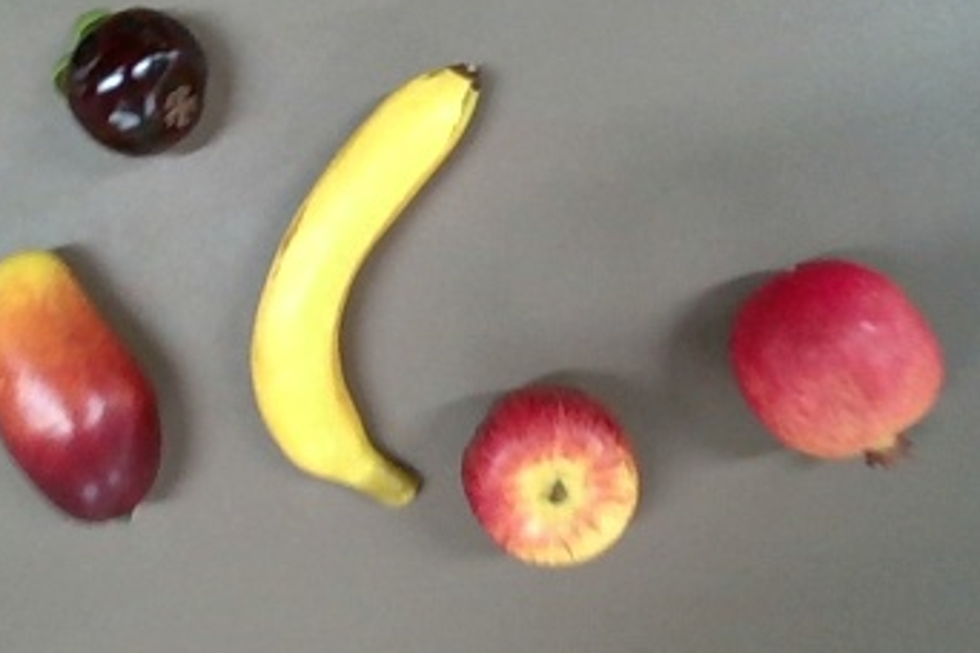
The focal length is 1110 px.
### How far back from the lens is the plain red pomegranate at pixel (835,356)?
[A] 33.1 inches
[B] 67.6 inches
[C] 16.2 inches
C

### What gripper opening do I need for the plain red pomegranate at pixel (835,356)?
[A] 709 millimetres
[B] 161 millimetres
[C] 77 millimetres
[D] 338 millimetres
C

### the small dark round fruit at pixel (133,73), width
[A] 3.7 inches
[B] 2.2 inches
B

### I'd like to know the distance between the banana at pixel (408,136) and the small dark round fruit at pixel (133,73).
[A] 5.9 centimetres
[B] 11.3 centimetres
B

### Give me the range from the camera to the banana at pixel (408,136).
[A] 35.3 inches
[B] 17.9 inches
B

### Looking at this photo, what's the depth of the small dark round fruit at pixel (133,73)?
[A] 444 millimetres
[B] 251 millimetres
A

